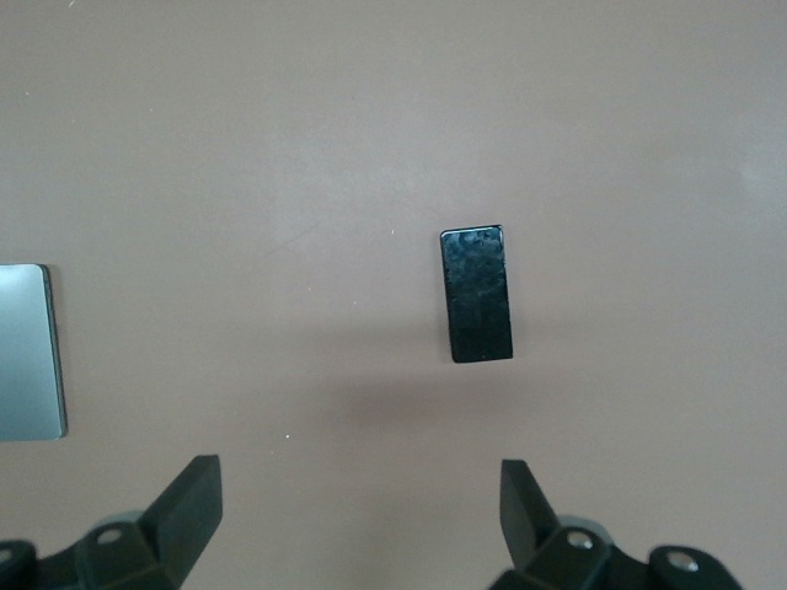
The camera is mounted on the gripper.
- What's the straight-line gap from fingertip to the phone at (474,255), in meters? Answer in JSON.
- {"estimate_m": 0.413}
